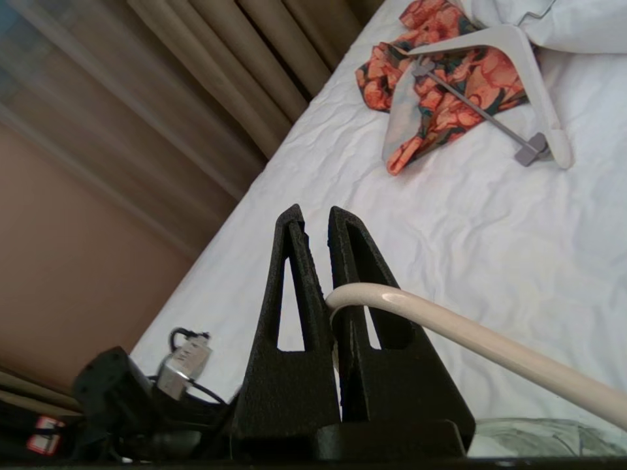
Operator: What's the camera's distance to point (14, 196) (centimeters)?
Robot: 129.5 cm
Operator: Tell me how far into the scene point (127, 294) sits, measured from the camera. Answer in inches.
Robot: 62.4 in
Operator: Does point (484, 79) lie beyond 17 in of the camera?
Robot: yes
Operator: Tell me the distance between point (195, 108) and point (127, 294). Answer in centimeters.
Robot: 76.4 cm
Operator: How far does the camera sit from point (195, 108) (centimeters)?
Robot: 157.8 cm
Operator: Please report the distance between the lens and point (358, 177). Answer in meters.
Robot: 0.844 m
